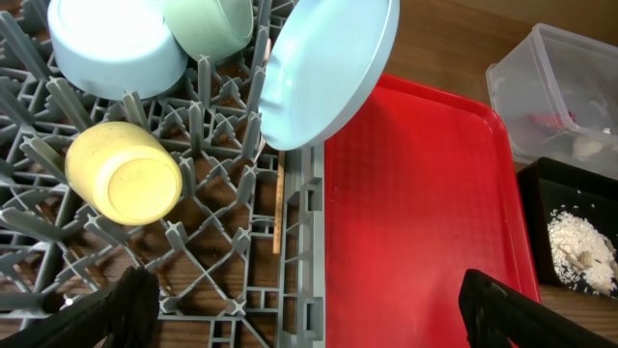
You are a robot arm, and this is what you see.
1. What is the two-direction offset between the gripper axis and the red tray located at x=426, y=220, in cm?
14.9 to the right, 15.6 down
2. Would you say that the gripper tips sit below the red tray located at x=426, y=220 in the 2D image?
yes
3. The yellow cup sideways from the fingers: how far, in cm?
12.2 to the left
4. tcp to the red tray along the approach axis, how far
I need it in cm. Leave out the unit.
26.3
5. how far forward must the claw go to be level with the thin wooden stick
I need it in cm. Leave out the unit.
18.5
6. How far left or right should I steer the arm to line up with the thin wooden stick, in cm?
3.4 to the left
